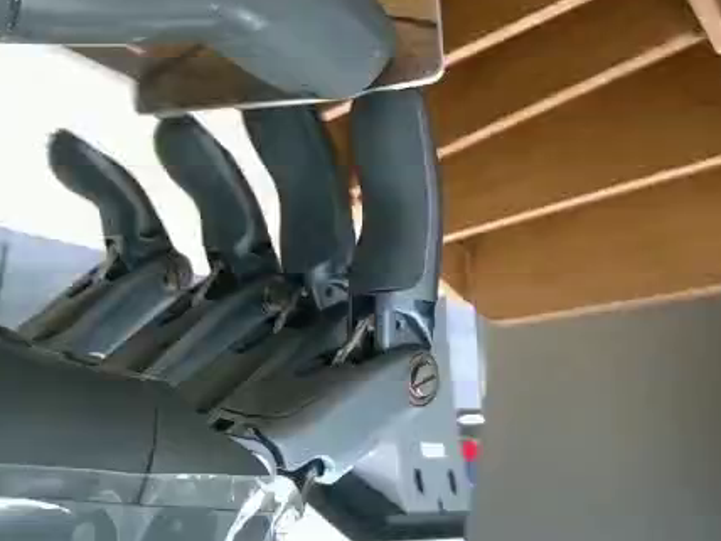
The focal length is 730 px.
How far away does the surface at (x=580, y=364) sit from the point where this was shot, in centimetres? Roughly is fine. 29 cm
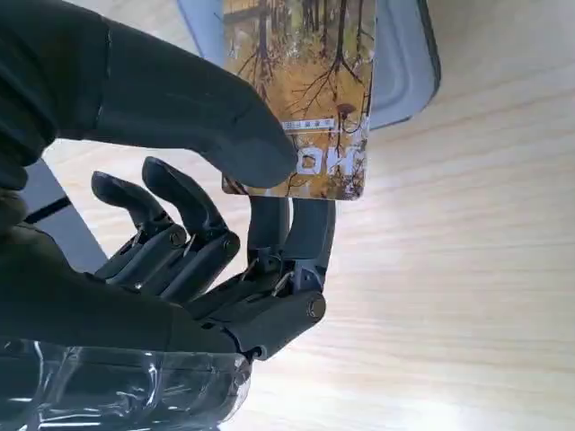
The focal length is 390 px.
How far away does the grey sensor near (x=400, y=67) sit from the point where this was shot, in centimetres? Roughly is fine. 13 cm
